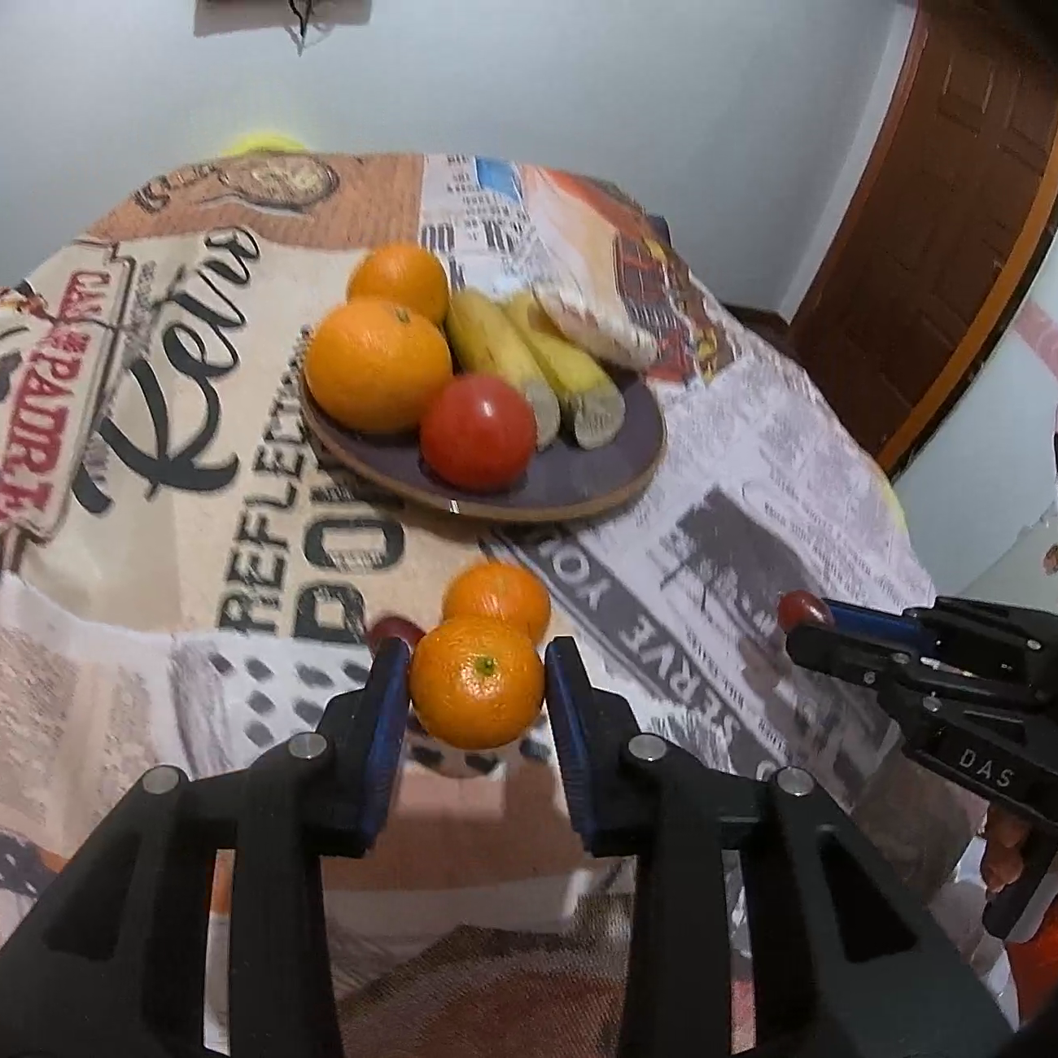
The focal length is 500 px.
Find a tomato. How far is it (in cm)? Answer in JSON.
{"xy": [477, 431], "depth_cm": 19.3}
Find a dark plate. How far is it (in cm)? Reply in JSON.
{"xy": [567, 483], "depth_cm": 22.9}
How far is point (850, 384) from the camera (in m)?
1.60
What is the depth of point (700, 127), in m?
1.09
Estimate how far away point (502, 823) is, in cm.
13.6
